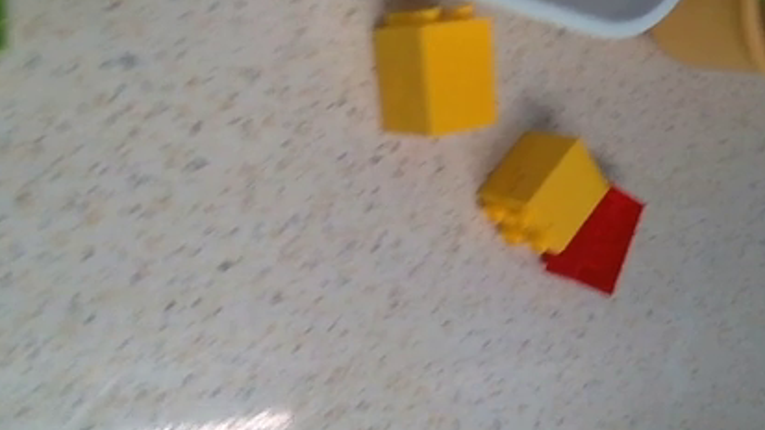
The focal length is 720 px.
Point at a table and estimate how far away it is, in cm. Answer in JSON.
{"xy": [178, 303], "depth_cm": 24.5}
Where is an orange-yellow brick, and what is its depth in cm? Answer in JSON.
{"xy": [545, 188], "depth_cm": 29.1}
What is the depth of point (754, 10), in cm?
29.0
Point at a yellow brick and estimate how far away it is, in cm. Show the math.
Location: (434, 71)
Edge pixels: (430, 8), (440, 134)
Size in the image = √((440 − 430)² + (134 − 8)²) = 126 px
Physical size ≈ 4.3 cm
Distance = focal length × physical size / size in the image = 720 × 4.3 / 126 = 24.6 cm
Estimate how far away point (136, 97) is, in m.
0.223
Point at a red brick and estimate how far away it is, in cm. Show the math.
Location: (601, 243)
Edge pixels: (575, 280), (613, 186)
Size in the image = √((613 − 575)² + (280 − 186)²) = 101 px
Physical size ≈ 4.6 cm
Distance = focal length × physical size / size in the image = 720 × 4.6 / 101 = 32.8 cm
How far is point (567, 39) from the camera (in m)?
0.324
